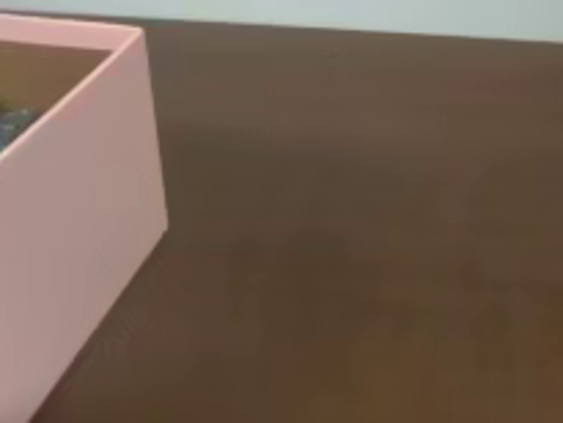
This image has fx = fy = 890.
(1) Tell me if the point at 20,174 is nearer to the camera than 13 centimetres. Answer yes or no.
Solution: no
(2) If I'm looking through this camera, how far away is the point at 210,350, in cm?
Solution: about 35 centimetres
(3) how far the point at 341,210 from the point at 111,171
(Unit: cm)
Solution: about 12 centimetres
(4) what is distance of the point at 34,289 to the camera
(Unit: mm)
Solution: about 319 millimetres
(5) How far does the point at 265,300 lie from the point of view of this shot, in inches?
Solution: about 15 inches
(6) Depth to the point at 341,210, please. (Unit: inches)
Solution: about 17 inches
